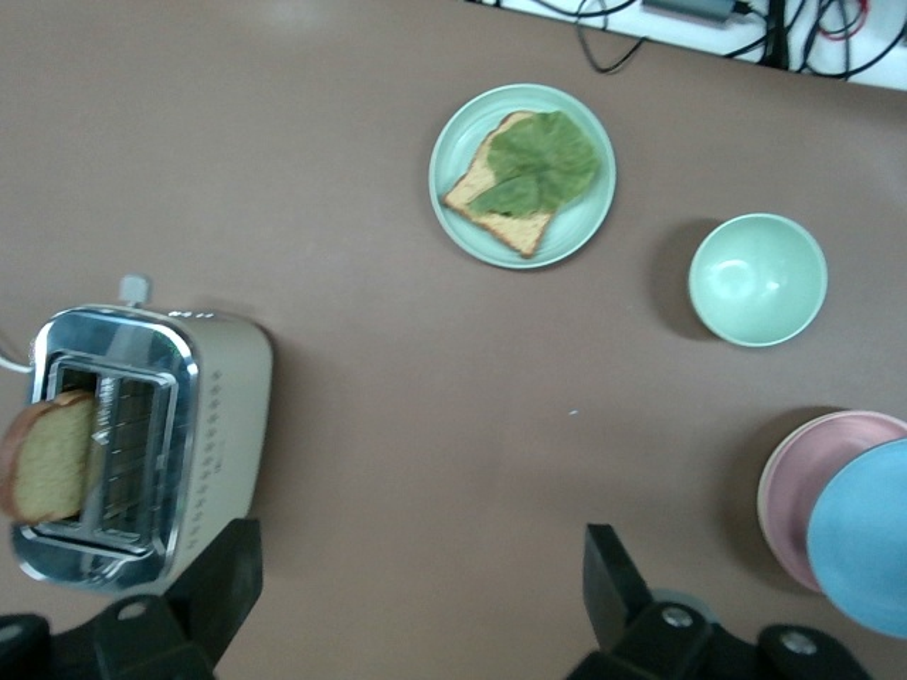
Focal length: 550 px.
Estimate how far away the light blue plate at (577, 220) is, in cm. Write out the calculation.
Actual span ≈ 20.2 cm
Edge pixels: (456, 242), (588, 110)
Apparent span = √((588 - 456)² + (242 - 110)²) = 187 px
Depth = focal length × actual span / apparent span = 550 × 20.2 / 187 = 59.4 cm
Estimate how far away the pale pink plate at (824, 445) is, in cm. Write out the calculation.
Actual span ≈ 18.0 cm
Edge pixels: (776, 557), (858, 411)
Apparent span = √((858 - 776)² + (557 - 411)²) = 167 px
Depth = focal length × actual span / apparent span = 550 × 18.0 / 167 = 59.3 cm
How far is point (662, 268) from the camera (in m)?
0.612
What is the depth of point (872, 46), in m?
0.600
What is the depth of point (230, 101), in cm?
63.6
